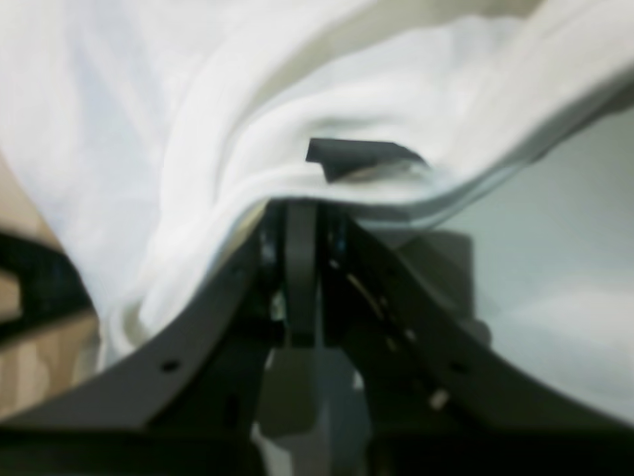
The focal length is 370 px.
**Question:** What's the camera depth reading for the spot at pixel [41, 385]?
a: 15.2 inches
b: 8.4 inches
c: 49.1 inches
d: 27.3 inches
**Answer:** b

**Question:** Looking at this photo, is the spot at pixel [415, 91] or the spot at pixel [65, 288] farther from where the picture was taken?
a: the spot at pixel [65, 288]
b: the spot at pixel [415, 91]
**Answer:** a

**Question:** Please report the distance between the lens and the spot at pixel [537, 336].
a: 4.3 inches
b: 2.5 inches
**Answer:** a

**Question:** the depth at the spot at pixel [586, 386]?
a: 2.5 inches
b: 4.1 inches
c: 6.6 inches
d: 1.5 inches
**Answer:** b

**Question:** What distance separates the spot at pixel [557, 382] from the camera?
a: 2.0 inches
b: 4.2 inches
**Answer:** b

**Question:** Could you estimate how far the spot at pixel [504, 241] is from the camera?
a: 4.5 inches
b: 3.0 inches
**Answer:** a

